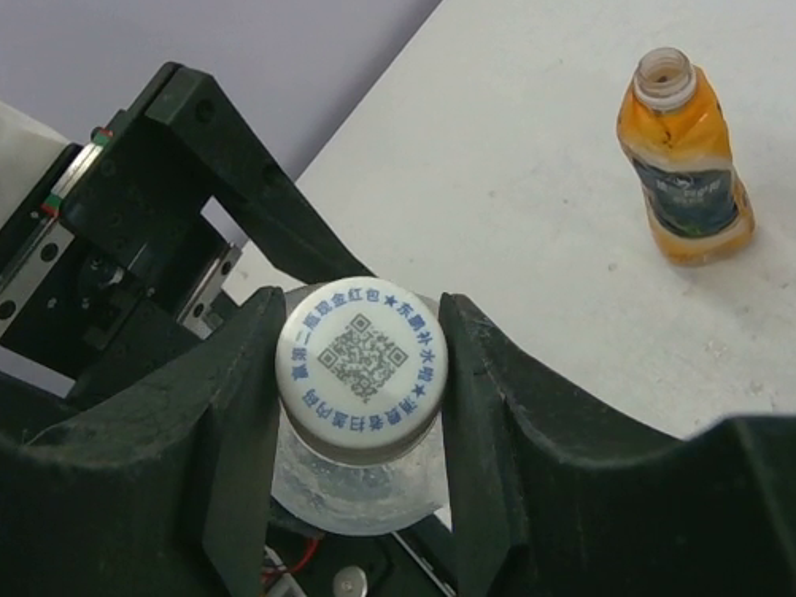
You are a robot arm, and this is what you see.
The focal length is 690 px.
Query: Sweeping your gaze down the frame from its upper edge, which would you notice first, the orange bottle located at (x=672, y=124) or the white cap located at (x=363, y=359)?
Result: The orange bottle
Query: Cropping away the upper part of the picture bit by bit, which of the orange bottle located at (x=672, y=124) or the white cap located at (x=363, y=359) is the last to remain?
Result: The white cap
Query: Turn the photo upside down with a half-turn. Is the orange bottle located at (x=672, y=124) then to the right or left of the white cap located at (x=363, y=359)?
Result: Left
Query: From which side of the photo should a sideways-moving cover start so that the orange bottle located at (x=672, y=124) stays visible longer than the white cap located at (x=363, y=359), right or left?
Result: Left
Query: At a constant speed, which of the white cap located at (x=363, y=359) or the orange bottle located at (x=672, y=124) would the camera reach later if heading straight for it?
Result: The orange bottle
